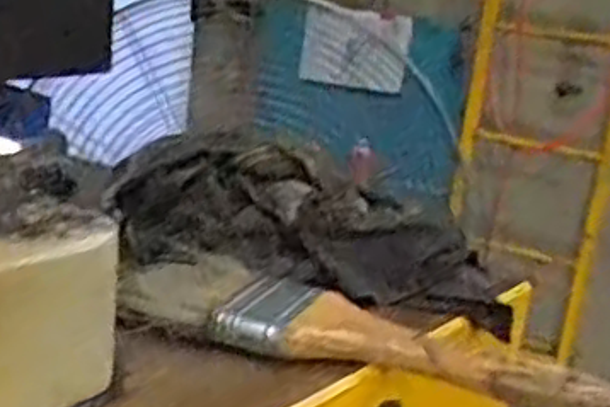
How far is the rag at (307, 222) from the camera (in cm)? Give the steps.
Endpoints: (102, 199), (492, 278)
Physical span ≈ 19.4 cm
Span in pixels = √((492 − 102)² + (278 − 199)²) = 398 px
Focal length ≈ 1050 px
Depth = focal length × physical span ÷ span in pixels = 1050 × 19.4 ÷ 398 = 51.2 cm
